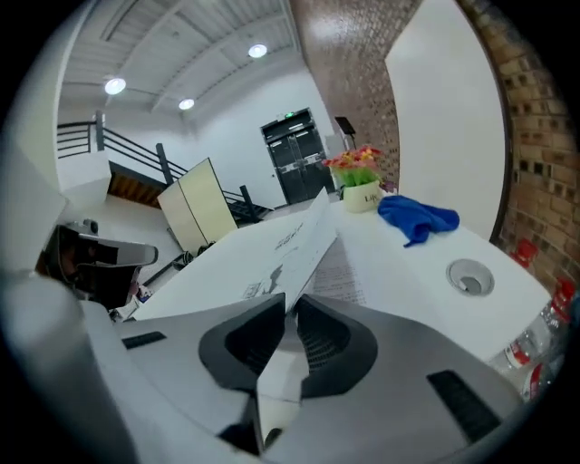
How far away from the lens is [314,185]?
505.9 centimetres

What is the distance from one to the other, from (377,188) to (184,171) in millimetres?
5147

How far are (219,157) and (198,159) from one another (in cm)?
99.7

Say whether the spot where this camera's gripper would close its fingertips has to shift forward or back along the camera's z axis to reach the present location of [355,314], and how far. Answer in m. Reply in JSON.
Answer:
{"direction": "back", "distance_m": 0.050}

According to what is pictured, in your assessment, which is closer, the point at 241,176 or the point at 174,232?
the point at 174,232

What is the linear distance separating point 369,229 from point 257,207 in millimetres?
5464

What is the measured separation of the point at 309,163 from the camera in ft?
15.684

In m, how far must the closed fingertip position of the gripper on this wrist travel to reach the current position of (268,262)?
0.190

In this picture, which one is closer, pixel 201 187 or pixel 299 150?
pixel 201 187

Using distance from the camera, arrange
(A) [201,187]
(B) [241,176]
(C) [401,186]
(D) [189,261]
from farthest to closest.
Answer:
(B) [241,176] > (D) [189,261] > (A) [201,187] > (C) [401,186]

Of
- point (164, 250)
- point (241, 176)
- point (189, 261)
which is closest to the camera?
point (189, 261)

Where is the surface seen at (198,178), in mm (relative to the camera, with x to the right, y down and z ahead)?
(-1660, -895, 2135)

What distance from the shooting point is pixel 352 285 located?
161mm

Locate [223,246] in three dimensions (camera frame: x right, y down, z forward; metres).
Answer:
(-0.280, 0.076, 0.537)

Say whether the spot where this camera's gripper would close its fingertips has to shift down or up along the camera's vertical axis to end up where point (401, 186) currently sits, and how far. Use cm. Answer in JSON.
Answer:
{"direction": "up", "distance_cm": 41.0}

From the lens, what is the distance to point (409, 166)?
31.27 inches

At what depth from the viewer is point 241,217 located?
4.666 m

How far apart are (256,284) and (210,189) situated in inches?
98.99

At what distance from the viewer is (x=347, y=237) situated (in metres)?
0.274

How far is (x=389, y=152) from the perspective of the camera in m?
1.390

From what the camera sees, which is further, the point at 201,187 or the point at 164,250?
the point at 164,250

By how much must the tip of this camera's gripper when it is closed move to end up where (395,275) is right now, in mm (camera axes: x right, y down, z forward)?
(143, 8, 39)

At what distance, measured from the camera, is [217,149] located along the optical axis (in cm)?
488.1

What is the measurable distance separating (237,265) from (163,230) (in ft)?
15.998

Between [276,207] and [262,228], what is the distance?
16.780 feet

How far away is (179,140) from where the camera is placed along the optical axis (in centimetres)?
399.3

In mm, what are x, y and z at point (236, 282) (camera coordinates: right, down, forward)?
(-112, 113, 261)
